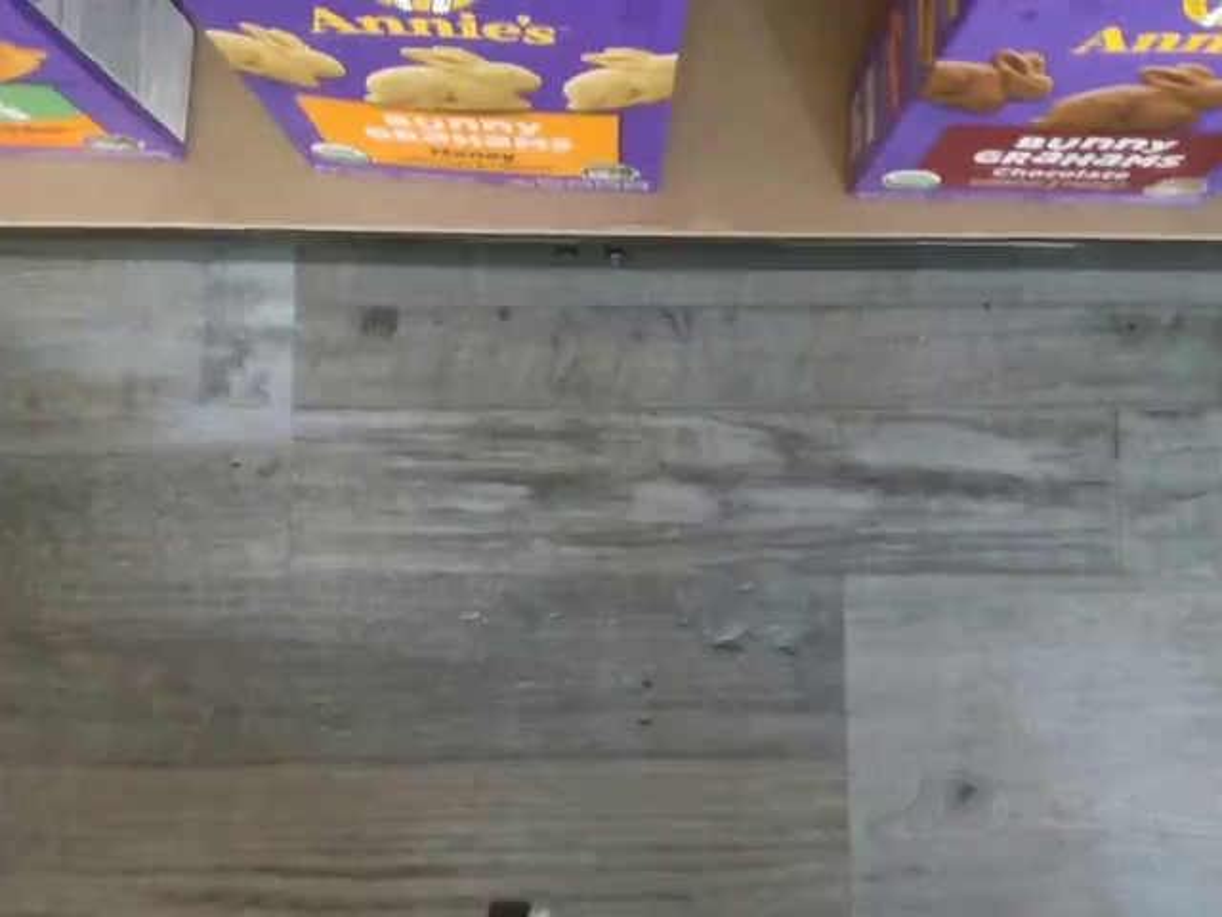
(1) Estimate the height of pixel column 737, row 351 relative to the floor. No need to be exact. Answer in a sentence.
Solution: It's 0 mm up.
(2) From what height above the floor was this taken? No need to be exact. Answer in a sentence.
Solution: It's 519 mm up.
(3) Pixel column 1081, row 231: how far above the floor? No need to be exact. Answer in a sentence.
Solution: Its height is 68 mm.
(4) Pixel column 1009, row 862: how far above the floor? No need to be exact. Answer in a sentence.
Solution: It's 0 mm up.
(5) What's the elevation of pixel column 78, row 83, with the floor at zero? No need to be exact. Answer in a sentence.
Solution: It's 146 mm up.
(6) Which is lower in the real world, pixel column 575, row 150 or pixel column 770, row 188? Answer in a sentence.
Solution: It's pixel column 770, row 188.
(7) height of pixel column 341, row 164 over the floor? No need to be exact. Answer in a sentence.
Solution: Its height is 83 mm.
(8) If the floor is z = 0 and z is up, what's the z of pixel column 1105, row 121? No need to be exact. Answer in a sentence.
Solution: Its height is 160 mm.
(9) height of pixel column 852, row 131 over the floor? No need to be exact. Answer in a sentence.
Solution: Its height is 77 mm.
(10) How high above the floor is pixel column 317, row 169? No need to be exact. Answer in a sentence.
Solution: Its height is 72 mm.
